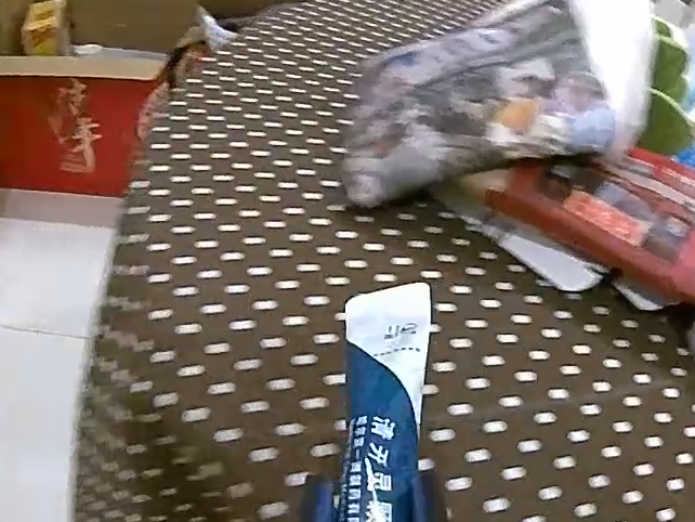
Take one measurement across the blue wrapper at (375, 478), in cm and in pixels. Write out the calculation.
Real span ≈ 1.4 cm
Edge pixels: (341, 477), (416, 480)
Apparent span = √((416 − 341)² + (480 − 477)²) = 75 px
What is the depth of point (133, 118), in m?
1.178
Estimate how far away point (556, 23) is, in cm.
24.8
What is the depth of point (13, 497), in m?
0.854
